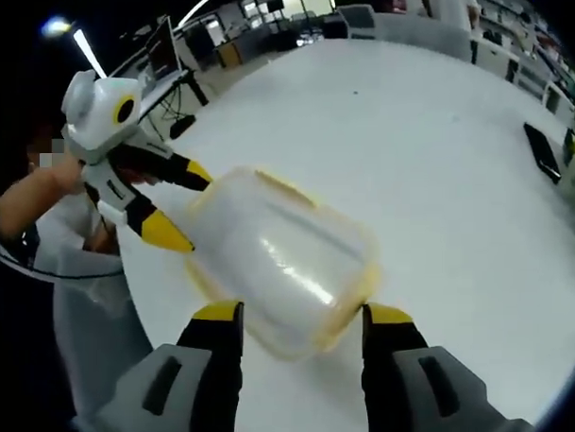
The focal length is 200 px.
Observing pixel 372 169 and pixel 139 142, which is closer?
pixel 139 142

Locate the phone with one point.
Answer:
[542, 152]

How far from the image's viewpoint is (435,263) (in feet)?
0.510

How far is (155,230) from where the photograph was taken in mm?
138

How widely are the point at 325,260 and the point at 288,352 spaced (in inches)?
4.15

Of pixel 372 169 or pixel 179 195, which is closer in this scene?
pixel 372 169

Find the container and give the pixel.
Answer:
[281, 256]

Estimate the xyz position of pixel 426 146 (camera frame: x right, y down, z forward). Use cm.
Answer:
(19.8, -10.0, 22.4)

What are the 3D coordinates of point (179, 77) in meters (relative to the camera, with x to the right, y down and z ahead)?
(-0.364, -0.457, 0.471)

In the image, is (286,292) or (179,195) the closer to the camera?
(286,292)

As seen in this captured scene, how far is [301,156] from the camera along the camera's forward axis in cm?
28.4

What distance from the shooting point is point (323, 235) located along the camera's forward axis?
0.737 ft

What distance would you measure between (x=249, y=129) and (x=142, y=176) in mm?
246

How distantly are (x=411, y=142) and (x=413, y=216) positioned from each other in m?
0.127

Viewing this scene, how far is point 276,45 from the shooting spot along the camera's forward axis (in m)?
3.436

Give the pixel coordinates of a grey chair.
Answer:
(93,307)

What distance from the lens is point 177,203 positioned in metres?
0.331

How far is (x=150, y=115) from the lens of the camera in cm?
73.6

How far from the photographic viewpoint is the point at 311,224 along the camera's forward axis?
229mm

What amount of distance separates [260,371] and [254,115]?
0.454 m
